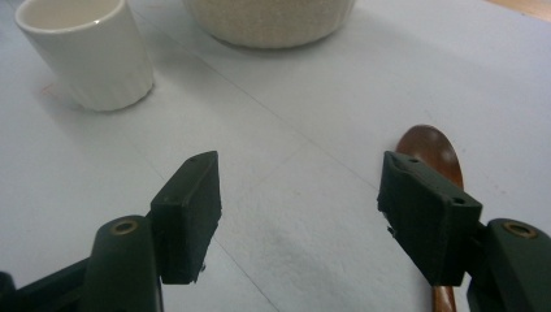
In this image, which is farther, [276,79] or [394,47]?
[394,47]

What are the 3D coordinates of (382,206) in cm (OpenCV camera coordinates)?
(3.7, 1.7, 9.6)

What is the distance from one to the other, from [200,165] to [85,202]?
0.128 m

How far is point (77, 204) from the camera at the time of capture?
0.172 m

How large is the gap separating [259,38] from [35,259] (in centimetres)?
21.1

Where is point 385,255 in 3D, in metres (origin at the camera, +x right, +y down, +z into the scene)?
(0.061, 0.055, 0.155)

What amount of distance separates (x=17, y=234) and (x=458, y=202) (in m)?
0.216

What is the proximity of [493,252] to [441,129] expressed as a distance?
0.172m

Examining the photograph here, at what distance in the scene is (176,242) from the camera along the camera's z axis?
0.070 m

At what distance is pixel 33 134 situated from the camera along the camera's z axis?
20.3 cm

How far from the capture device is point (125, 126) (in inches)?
8.20

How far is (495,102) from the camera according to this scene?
8.91 inches

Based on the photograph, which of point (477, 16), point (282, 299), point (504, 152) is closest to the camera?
point (282, 299)

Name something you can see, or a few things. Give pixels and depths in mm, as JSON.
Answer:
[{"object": "brown wooden spoon", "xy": [432, 152], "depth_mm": 172}, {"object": "small white cup", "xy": [87, 55], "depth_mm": 174}]

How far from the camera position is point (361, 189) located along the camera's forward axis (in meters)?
0.179

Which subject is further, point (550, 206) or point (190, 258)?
point (550, 206)

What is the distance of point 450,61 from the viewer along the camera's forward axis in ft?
0.840

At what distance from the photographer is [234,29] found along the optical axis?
0.232 metres
